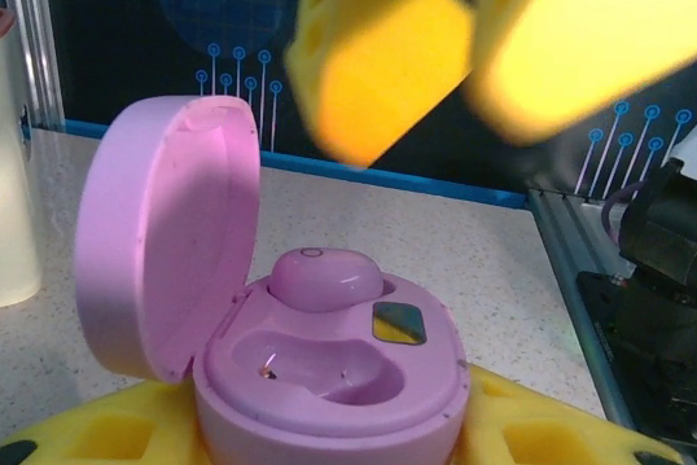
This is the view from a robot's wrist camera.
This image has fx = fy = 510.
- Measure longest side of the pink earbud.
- about 2.0 centimeters
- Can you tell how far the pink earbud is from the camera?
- about 8.6 centimeters
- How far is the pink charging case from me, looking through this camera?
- about 7.4 centimeters
